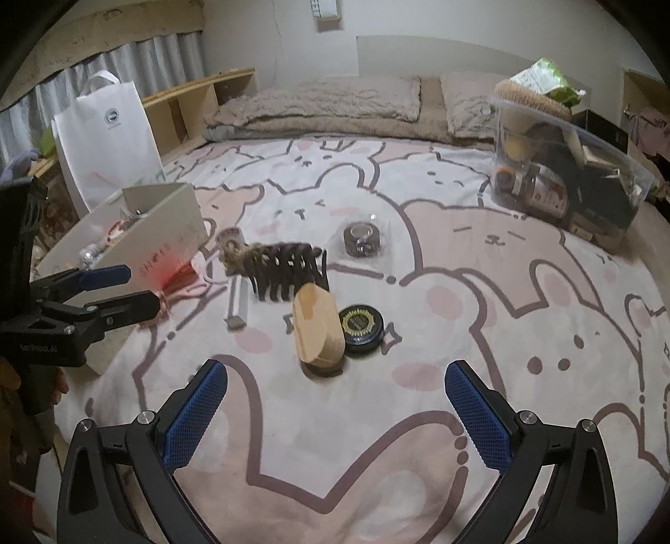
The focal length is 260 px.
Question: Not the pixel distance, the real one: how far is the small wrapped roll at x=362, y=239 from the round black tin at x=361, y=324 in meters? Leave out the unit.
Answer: 0.125

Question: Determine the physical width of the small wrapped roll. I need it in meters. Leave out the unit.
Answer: 0.046

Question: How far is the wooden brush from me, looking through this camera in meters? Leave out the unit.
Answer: 0.220

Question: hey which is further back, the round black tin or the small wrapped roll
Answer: small wrapped roll

